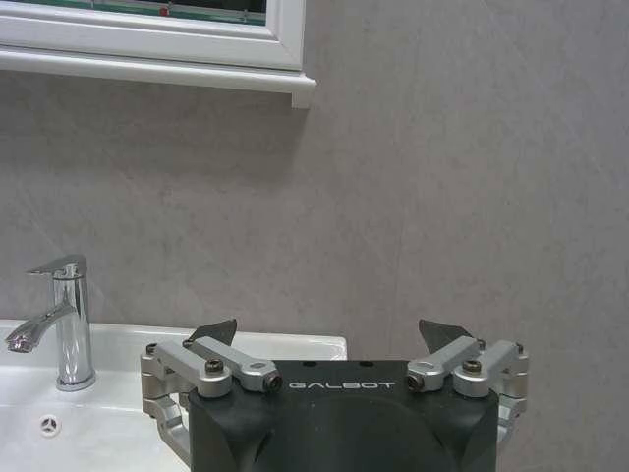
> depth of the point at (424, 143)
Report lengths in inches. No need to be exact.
The depth is 24in.
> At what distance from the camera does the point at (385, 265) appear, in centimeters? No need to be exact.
About 64cm from the camera.
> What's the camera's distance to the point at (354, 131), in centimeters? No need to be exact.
That's 61cm.
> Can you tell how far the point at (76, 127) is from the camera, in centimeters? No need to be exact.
58cm or so.
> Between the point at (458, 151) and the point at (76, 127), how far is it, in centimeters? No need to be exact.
They're about 60cm apart.
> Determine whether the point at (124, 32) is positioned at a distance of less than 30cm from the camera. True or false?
False
